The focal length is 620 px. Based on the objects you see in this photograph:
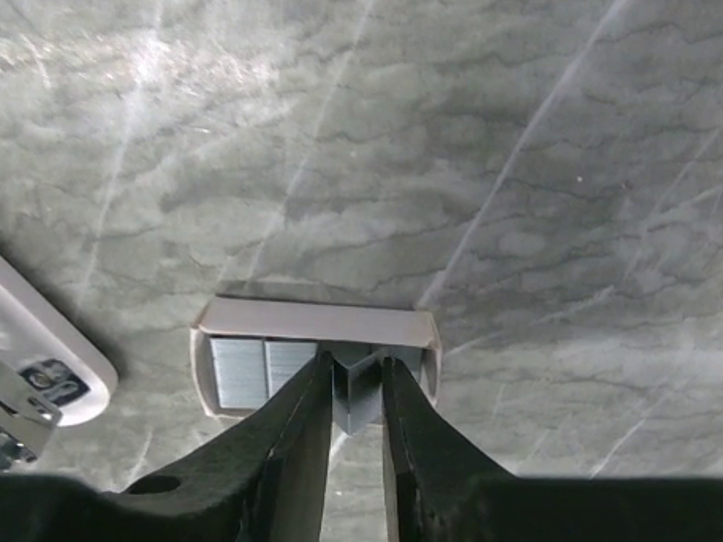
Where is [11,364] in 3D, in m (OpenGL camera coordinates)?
(-0.085, -0.023, -0.153)

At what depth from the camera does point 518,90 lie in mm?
121

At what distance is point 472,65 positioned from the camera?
4.68 inches

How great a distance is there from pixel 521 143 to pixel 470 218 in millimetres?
20

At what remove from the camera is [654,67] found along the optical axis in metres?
0.12

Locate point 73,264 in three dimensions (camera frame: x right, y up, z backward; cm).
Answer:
(-6.9, 0.1, -15.0)

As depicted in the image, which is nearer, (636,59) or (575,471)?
(636,59)

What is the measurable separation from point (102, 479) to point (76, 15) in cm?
14.5

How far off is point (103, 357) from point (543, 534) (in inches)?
6.02

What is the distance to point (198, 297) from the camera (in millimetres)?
154

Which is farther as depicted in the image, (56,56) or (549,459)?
(549,459)

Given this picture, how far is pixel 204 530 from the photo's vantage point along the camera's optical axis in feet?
0.15

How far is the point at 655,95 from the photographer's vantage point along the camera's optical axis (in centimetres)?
12.0

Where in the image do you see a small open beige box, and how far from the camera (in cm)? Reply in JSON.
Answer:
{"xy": [315, 323], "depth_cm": 14.8}

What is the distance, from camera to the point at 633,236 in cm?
13.9

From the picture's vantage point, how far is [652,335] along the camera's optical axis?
15.5 centimetres

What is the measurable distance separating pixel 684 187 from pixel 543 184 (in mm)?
30

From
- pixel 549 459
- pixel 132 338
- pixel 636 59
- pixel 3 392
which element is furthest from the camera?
pixel 549 459
